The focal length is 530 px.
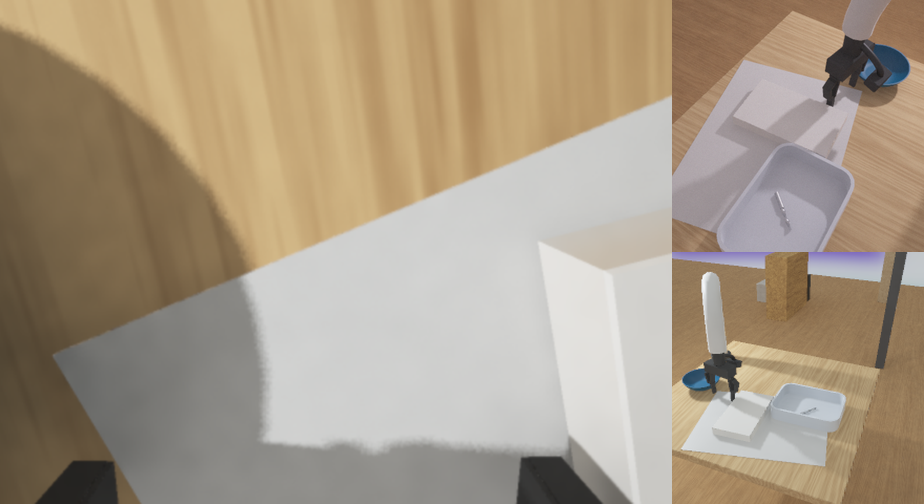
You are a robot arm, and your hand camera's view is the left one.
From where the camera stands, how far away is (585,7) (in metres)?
0.099

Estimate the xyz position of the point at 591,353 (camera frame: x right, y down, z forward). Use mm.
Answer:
(45, 18, 93)

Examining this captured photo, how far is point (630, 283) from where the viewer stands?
81 millimetres

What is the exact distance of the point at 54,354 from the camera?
107mm

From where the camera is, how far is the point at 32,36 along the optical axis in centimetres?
9.6

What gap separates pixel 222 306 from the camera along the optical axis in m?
0.106

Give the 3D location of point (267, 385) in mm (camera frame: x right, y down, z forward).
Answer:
(-15, 28, 110)

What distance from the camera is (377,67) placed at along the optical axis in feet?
0.328

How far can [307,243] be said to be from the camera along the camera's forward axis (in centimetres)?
10.6

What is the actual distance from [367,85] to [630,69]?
0.163 ft

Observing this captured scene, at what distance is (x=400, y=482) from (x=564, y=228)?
6.5cm

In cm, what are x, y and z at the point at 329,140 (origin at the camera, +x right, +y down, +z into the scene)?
(-0.1, -2.1, 10.2)

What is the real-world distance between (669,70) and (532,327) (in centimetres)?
5.5

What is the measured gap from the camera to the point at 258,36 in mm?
98

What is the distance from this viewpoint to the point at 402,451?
0.376 feet

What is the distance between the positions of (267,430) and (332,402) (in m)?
0.016
